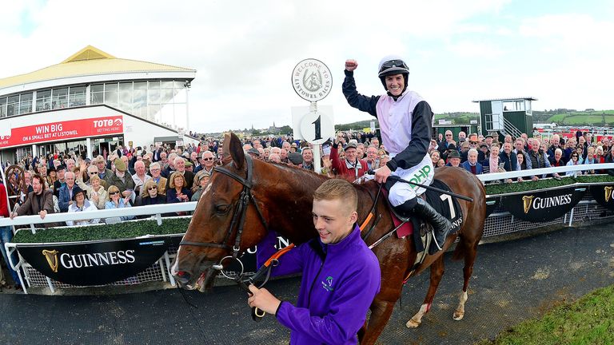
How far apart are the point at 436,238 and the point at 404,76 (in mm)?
1358

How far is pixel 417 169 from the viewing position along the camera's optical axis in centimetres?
311

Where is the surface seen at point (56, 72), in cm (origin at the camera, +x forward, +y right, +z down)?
(3509, -2320, -929)

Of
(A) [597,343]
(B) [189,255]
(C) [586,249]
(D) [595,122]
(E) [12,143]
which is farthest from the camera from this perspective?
(D) [595,122]

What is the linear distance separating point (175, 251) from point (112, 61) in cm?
3895

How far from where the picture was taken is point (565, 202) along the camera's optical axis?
6859 mm

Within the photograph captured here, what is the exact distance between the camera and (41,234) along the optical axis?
486 cm

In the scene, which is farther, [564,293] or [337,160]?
[337,160]

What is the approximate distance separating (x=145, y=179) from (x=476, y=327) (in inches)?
240

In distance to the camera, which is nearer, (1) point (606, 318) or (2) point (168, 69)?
(1) point (606, 318)

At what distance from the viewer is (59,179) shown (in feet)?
26.3

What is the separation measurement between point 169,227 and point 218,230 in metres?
2.99

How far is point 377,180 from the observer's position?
2.65m

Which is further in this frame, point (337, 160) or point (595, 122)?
point (595, 122)

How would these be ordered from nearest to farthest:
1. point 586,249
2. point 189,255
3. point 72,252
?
point 189,255 < point 72,252 < point 586,249

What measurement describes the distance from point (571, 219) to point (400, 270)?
6059 millimetres

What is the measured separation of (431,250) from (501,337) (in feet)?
4.75

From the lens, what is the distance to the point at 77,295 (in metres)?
5.02

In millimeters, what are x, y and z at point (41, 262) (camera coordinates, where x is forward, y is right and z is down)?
(4730, -3306, 1122)

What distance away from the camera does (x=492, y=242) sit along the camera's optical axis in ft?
21.4

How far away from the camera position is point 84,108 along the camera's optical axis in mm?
26609

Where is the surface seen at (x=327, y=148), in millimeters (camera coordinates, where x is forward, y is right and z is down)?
(8719, 469, -561)

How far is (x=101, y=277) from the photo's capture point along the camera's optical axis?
4715 millimetres
